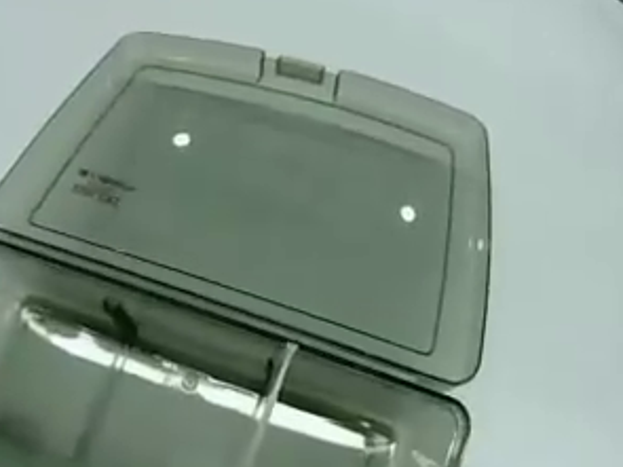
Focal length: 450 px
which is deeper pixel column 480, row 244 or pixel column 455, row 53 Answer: pixel column 455, row 53
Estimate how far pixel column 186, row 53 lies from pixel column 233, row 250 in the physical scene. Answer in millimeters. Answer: 100
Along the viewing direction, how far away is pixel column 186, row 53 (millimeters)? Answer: 180
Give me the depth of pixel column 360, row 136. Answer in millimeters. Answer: 171
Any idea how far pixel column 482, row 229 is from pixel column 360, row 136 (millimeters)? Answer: 58
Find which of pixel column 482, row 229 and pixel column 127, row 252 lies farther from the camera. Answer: pixel column 482, row 229
